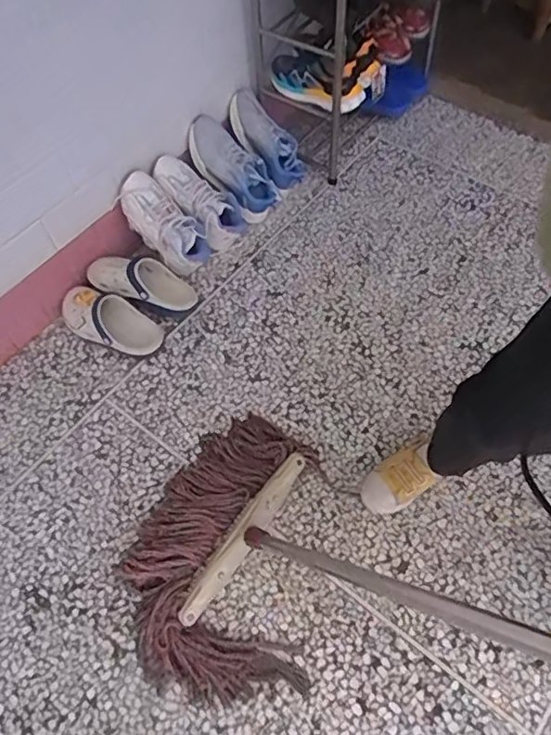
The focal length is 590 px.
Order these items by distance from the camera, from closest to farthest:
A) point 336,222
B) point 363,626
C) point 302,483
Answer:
point 363,626 → point 302,483 → point 336,222

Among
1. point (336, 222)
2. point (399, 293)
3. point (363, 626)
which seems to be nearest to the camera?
point (363, 626)

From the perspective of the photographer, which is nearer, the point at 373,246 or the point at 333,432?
the point at 333,432

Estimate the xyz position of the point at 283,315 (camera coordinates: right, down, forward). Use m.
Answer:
(0.023, -0.151, 1.688)

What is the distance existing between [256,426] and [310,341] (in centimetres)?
32.0

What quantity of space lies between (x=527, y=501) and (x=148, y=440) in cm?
90.0

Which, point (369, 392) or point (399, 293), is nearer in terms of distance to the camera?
point (369, 392)

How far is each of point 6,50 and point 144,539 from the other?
3.849 ft

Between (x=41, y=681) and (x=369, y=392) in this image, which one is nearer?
(x=41, y=681)

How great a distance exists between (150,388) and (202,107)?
3.380 ft

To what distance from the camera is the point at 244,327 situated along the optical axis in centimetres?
165.7

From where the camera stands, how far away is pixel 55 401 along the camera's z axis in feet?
5.17

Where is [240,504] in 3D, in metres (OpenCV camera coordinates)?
(-0.076, 0.299, 1.280)

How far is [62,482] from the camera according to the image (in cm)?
142.7

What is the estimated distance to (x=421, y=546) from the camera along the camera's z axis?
1252 millimetres

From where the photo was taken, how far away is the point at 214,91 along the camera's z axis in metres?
2.00

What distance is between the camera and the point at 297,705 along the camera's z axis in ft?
3.65

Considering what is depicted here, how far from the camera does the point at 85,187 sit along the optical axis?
165.0cm

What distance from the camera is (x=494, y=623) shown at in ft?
1.97

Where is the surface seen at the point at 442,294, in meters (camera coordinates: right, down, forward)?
(0.504, -0.219, 1.761)

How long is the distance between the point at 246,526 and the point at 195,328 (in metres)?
0.65

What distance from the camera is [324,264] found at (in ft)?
6.01

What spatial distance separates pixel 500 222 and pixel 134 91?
50.19 inches
